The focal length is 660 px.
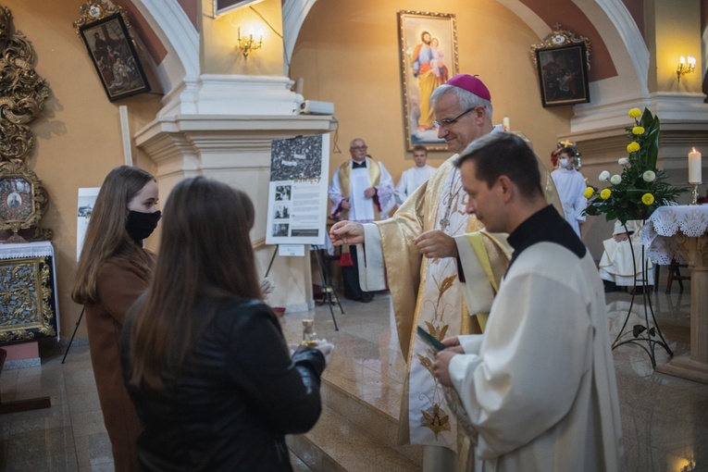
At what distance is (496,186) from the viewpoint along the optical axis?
1.58 m

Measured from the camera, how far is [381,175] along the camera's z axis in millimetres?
7918

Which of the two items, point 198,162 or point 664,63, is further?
point 664,63

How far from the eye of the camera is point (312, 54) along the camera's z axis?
8312 mm

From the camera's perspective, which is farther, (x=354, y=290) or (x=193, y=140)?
(x=354, y=290)

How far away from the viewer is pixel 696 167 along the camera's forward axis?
4.16 m

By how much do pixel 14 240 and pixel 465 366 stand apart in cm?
559

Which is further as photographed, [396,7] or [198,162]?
[396,7]

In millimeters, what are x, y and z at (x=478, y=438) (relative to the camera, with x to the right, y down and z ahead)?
(305, 493, 1607)

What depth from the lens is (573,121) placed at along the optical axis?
9.57 meters

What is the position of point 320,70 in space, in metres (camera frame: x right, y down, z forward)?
(-0.42, -2.10, 8.36)

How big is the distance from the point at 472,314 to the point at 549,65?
7.91 metres

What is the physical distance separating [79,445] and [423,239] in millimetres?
2695

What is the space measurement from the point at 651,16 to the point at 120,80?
6.44m

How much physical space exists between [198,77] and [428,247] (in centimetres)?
461

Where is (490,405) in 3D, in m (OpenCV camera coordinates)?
(0.30, 0.38, 1.47)

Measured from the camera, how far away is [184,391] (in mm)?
1333

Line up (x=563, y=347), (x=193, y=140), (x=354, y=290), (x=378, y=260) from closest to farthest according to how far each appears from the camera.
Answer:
(x=563, y=347)
(x=378, y=260)
(x=193, y=140)
(x=354, y=290)

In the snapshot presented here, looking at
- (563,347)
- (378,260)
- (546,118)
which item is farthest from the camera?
(546,118)

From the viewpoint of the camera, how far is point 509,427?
1477mm

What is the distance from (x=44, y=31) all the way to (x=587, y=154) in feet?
22.8

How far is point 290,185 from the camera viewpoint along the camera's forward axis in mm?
5992

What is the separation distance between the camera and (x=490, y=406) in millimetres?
1467
